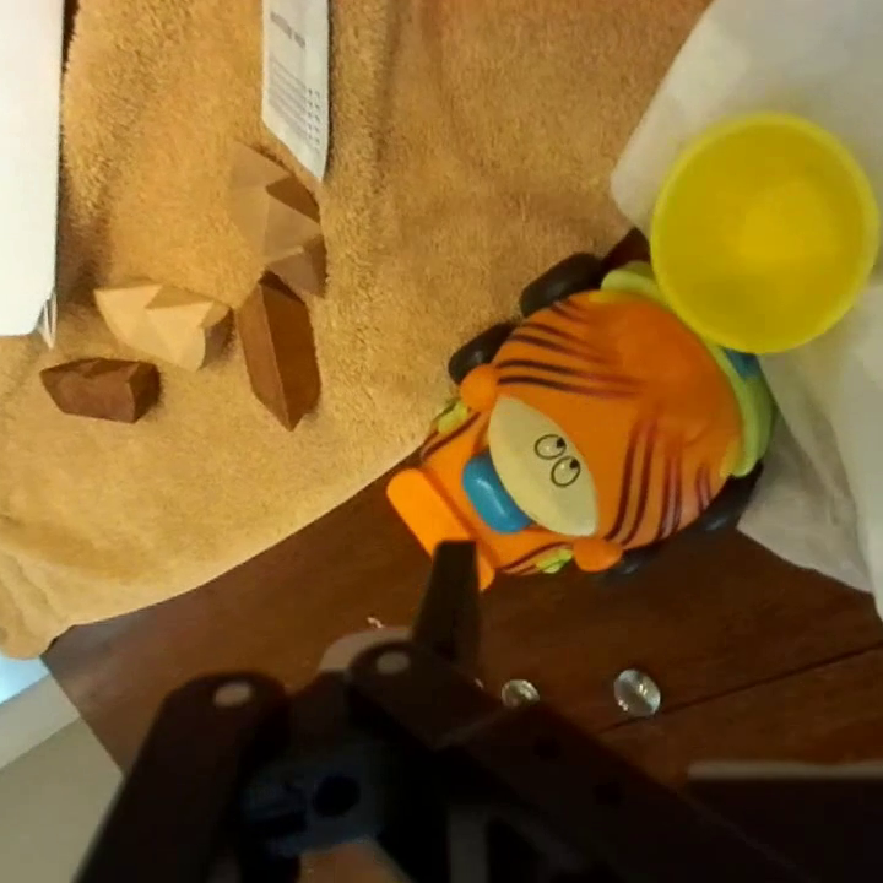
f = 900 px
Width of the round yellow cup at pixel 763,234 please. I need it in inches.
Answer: about 2 in
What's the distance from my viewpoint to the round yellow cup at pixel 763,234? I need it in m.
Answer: about 0.24 m
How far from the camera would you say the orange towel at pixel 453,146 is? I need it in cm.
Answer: about 31 cm
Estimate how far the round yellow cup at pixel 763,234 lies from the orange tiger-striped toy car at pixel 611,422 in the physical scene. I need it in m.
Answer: about 0.06 m
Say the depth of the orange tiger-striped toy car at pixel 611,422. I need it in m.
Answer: about 0.25 m
